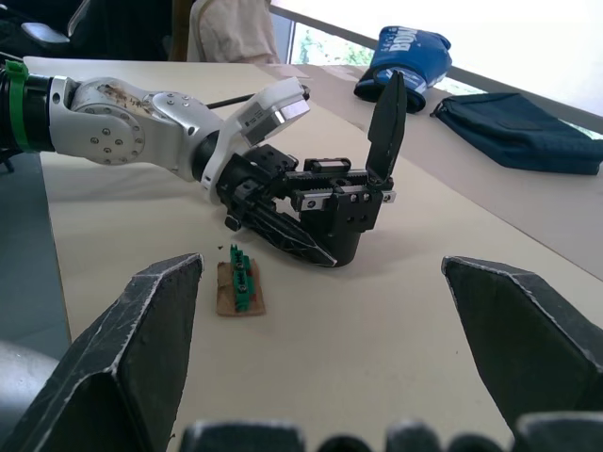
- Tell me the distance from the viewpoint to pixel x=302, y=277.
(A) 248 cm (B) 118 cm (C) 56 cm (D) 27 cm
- (D)
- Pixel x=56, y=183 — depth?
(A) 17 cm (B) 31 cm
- (B)
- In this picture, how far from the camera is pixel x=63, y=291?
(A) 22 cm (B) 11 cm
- (A)
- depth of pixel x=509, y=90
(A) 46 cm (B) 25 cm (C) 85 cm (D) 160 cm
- (C)
